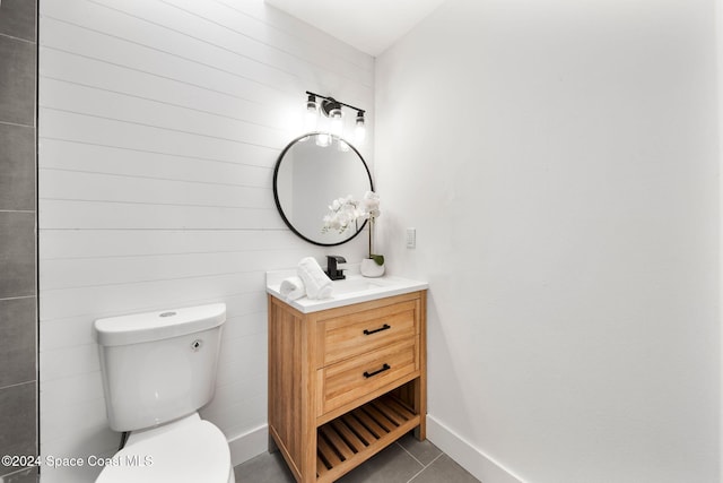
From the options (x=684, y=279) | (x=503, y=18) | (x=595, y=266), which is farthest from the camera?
(x=503, y=18)

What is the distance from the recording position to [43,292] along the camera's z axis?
104cm

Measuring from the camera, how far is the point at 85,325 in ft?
3.62

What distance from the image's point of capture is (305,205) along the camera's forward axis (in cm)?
165

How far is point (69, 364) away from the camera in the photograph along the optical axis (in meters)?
1.08

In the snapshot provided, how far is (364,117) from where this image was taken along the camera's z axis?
190cm

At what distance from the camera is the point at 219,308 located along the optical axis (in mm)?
1291

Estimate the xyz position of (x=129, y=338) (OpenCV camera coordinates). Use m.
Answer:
(-0.85, 0.35, 1.04)

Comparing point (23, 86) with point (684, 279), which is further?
point (23, 86)

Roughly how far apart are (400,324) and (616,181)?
1.06 metres

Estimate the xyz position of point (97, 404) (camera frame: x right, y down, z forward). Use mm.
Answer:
(-1054, 650, 1138)

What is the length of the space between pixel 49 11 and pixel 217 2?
2.13ft

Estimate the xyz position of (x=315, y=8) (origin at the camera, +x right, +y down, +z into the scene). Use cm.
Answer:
(-25, -128, 157)

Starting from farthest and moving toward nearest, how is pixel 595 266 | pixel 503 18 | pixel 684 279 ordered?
pixel 503 18 → pixel 595 266 → pixel 684 279

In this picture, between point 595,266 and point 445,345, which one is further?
point 445,345

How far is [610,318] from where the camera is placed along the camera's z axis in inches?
37.9

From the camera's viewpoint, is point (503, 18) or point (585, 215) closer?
point (585, 215)

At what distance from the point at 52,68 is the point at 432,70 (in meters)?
1.64

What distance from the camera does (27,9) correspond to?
1.02 m

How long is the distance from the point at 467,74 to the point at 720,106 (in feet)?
2.93

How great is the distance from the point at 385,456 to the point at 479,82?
6.27ft

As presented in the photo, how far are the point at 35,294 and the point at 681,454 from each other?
2161mm

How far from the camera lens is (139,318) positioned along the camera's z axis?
1144 millimetres
